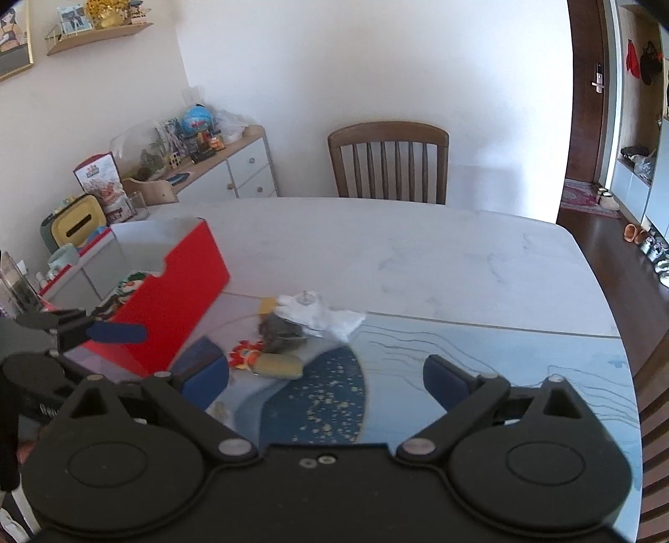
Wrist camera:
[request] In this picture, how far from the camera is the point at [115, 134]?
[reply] 34 in
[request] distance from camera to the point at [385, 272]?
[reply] 17 in
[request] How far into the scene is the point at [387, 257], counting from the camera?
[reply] 18 in
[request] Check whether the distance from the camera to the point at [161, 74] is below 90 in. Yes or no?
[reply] yes
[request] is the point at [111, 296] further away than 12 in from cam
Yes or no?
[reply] yes
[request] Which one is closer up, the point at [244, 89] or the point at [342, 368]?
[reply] the point at [342, 368]
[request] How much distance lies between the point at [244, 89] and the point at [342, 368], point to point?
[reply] 52 in
